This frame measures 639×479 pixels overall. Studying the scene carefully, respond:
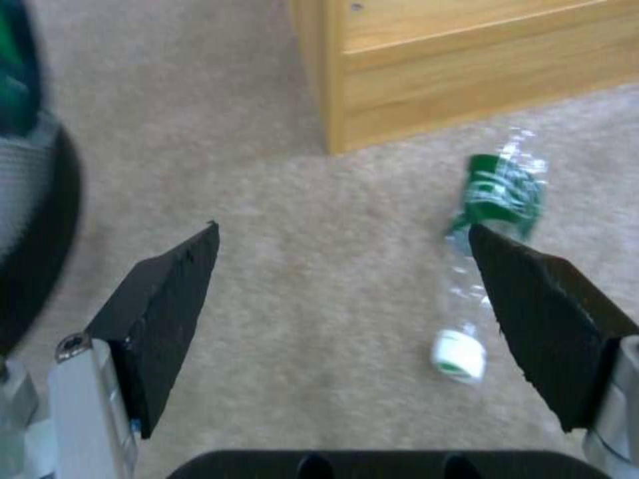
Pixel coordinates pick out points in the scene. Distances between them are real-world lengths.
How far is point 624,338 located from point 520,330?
2.8 cm

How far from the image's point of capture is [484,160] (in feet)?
0.875

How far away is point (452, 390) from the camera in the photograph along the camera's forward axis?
9.59 inches

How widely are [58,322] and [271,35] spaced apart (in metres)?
0.392

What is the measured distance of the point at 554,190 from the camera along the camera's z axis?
0.330m

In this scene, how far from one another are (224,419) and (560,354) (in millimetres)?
222

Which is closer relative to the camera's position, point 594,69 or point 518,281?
point 518,281

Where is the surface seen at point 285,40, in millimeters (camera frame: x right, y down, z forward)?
(-52, -226, 485)

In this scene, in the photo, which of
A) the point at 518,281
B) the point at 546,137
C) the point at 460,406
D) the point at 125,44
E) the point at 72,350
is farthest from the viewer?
the point at 125,44

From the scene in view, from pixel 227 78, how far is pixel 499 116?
355 millimetres

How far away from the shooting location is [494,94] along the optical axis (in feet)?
1.205

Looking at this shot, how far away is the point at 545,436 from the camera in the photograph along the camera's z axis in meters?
0.226

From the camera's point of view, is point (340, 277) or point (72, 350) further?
point (340, 277)

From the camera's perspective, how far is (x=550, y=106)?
0.390m

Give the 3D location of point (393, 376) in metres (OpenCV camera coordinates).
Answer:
(0.057, 0.079, 0.251)

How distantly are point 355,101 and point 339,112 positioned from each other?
19 mm

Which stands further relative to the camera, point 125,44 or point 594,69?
point 125,44

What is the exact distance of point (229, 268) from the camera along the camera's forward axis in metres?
0.304

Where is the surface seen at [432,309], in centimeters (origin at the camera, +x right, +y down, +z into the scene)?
(9.6, 4.4, 27.5)

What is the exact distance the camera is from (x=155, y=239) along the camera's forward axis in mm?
324

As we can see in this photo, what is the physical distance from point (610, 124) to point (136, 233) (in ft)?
1.756

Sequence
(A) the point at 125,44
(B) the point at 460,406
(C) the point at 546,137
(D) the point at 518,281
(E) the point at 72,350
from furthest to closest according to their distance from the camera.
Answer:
(A) the point at 125,44 > (C) the point at 546,137 > (B) the point at 460,406 > (D) the point at 518,281 > (E) the point at 72,350

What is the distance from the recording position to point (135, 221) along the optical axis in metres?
0.337
